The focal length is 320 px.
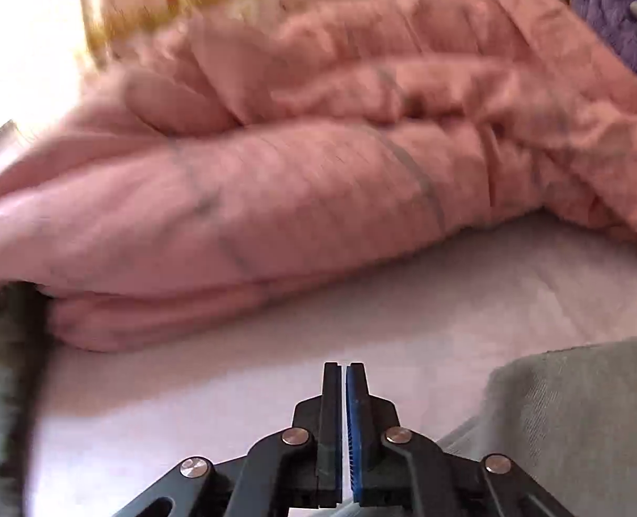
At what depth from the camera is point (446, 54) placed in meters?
0.353

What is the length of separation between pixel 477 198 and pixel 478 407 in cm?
13.5

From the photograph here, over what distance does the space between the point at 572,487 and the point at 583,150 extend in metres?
0.212

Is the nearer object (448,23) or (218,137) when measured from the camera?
(218,137)

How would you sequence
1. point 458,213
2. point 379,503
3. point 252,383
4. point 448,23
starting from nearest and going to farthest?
point 379,503
point 252,383
point 458,213
point 448,23

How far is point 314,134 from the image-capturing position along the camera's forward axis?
0.693ft

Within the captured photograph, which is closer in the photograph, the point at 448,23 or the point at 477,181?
the point at 477,181

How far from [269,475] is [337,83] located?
269 millimetres

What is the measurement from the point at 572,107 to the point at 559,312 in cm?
15.2

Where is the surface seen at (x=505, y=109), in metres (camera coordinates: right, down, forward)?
(0.130, -0.109, 0.183)

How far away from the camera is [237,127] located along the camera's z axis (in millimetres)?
255

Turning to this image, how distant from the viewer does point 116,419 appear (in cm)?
16.1

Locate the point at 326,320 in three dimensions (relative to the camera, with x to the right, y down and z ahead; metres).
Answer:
(0.005, 0.039, 0.201)

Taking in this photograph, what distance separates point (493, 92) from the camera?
7.29 inches

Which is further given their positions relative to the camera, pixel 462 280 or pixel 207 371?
pixel 462 280

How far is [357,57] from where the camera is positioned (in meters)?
0.316

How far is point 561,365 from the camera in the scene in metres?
0.116

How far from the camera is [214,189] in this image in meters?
0.186

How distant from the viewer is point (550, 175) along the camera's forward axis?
0.191 metres

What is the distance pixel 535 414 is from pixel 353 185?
15.3cm

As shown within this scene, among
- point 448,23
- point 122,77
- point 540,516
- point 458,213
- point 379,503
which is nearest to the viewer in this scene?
point 540,516

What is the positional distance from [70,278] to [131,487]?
0.149 meters

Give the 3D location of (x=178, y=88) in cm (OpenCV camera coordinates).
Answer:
(-12.2, -15.0, 23.4)
